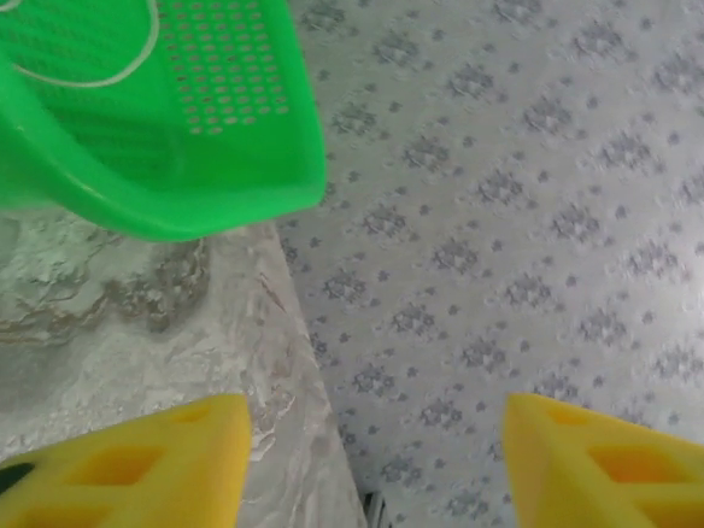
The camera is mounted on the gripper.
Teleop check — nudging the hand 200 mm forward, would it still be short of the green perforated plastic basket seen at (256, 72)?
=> Yes.
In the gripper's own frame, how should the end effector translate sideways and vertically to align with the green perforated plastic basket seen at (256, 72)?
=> Left by 81 mm, then up by 37 mm.
